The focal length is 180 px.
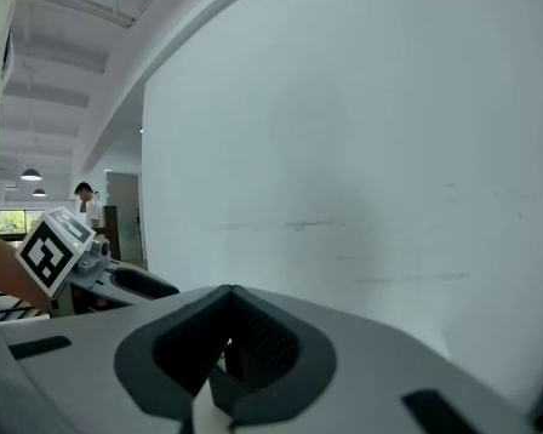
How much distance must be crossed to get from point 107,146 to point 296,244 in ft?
8.19

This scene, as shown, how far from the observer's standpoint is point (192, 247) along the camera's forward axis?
724 millimetres

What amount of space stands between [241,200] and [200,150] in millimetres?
283

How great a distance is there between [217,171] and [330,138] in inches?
15.35

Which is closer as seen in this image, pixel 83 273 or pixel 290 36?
pixel 83 273

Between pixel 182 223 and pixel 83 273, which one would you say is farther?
pixel 182 223

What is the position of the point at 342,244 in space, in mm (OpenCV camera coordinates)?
(178, 68, 462)

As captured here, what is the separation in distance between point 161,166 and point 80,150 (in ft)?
11.53

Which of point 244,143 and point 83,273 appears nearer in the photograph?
point 83,273

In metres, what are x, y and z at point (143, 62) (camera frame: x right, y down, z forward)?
(-0.845, -1.094, 0.821)

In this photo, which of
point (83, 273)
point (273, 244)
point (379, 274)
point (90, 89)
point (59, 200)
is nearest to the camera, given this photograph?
point (83, 273)

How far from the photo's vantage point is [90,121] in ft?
5.72

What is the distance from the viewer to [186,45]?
661mm

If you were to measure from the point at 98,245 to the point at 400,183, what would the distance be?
1.868 feet

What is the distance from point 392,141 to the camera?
386mm

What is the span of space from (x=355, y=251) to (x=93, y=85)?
13.468 feet

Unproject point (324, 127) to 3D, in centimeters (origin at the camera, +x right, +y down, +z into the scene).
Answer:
(14.4, -22.8, 45.2)

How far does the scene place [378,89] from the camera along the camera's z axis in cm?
37.7

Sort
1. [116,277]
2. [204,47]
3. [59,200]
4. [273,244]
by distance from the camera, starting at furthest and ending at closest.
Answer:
1. [59,200]
2. [204,47]
3. [273,244]
4. [116,277]

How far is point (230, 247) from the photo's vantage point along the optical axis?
0.62m

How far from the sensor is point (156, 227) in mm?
857

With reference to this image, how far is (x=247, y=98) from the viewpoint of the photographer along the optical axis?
1.770ft

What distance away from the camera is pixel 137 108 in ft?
3.65
